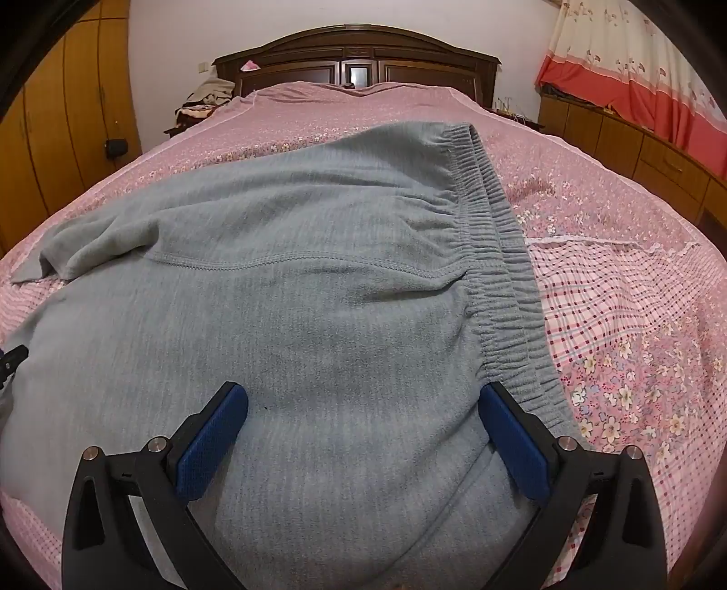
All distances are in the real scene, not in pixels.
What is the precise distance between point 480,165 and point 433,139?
1.80 inches

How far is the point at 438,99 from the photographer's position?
3.954 ft

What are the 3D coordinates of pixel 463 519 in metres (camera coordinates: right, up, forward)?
(0.033, -0.070, 0.067)

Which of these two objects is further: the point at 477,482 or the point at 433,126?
the point at 433,126

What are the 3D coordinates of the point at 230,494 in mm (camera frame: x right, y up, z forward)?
(-46, -65, 72)

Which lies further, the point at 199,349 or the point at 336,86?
the point at 336,86

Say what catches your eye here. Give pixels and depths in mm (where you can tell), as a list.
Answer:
- white wall (181, 41)
- bed (590, 191): 261 mm

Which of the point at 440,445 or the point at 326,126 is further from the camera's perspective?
the point at 326,126

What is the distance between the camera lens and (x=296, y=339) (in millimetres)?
112

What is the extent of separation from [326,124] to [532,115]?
2.234m

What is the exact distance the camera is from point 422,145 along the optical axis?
199 mm

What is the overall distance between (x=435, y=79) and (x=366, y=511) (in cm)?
220.4

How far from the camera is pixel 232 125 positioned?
705 mm

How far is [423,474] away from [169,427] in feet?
0.322

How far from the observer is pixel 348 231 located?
0.152 meters

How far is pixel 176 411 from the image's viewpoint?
89 millimetres

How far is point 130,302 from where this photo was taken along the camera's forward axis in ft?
0.389

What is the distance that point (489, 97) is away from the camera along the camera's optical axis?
154.1 cm
